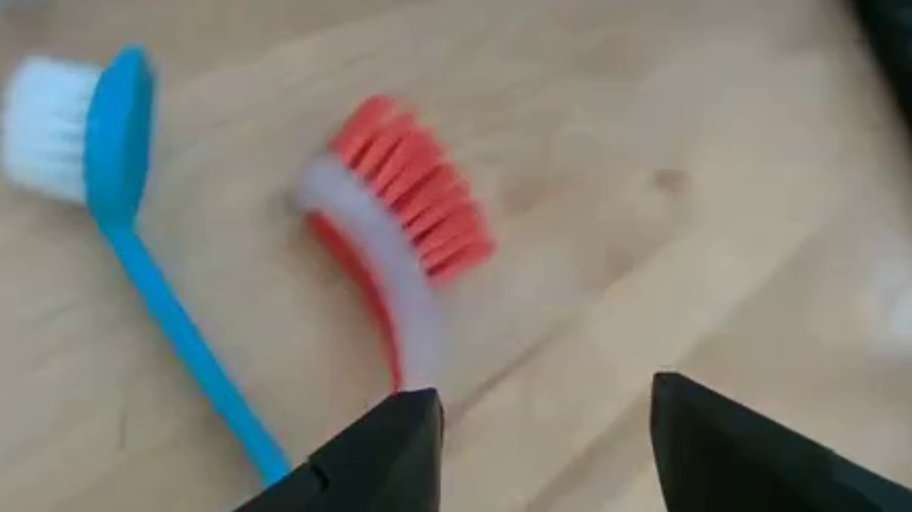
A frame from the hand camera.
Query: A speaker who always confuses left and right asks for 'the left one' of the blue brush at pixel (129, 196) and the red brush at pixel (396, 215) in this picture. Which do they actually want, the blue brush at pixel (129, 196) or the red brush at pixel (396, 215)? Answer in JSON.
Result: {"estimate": "the red brush"}
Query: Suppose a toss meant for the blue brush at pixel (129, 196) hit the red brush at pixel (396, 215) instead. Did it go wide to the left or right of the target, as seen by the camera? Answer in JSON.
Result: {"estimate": "right"}
